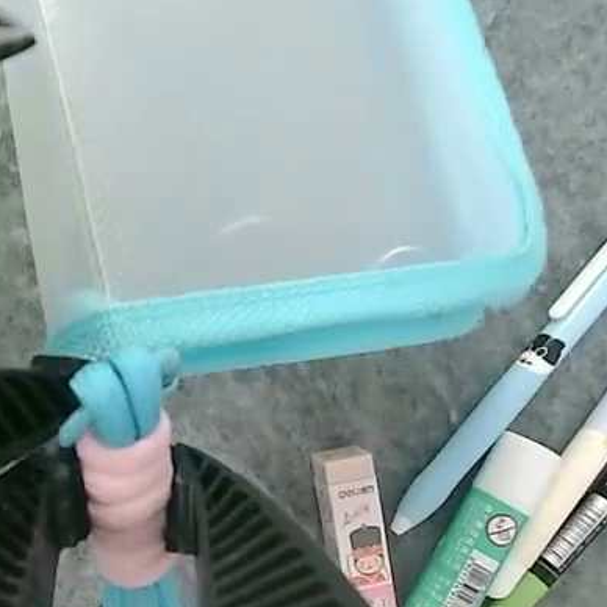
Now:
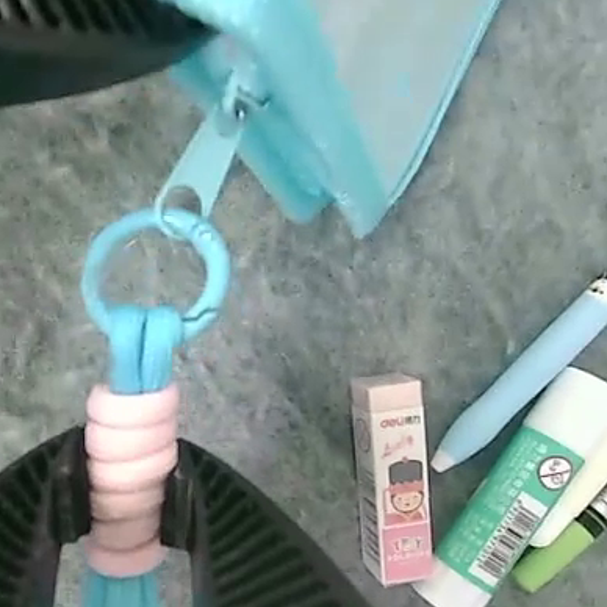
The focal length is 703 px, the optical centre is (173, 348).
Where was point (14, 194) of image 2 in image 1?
[0, 313]
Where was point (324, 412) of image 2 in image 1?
[291, 486]
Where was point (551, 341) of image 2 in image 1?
[488, 409]
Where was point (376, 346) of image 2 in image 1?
[332, 423]
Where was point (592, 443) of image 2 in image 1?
[533, 500]
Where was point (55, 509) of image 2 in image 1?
on the gripper
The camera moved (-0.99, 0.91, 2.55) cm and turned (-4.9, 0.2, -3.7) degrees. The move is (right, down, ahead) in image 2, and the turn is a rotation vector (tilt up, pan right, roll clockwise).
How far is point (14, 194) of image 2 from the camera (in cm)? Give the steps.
Same point in image 1: (0, 313)
Lens distortion: small
Corrected for the turn = (0, 313) rotated by (4.9, -0.2, 3.7) degrees = (0, 241)
Disparity in y = 241 − 194 = 47 px
Pixels from centre = 241 − 348 = -107 px
Depth = (focal length × move down − pixels from centre × move ahead) ÷ disparity = (703 × 0.91 − (-107) × 2.55) ÷ 47 = (639.73 − (-272.85)) ÷ 47 = 912.58 ÷ 47 = 19.4 cm
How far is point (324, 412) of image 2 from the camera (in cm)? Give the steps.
Same point in image 1: (291, 486)
Lens distortion: small
Corrected for the turn = (291, 486) rotated by (4.9, -0.2, 3.7) degrees = (280, 432)
Disparity in x = 280 − 324 = -44 px
Pixels from centre = 280 − 173 = 107 px
Depth = (focal length × move right − pixels from centre × move ahead) ÷ disparity = (703 × (-0.99) − 107 × 2.55) ÷ (-44) = (-695.97 − 272.85) ÷ (-44) = -968.82 ÷ (-44) = 22.0 cm
